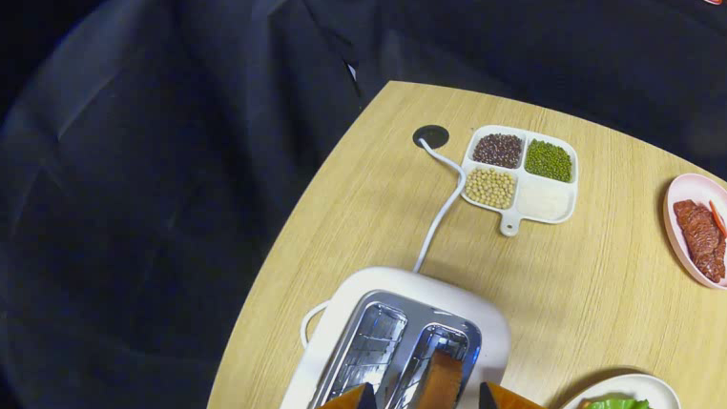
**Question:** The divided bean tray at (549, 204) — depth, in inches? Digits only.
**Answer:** 13.8

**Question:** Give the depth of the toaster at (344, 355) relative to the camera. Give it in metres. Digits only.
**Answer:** 0.180

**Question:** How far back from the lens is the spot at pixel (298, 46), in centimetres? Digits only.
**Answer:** 67.2

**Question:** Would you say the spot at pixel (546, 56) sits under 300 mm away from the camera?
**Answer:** no

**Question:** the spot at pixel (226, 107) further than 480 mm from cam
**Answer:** yes

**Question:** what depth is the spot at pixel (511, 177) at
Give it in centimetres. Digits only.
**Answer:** 38.9

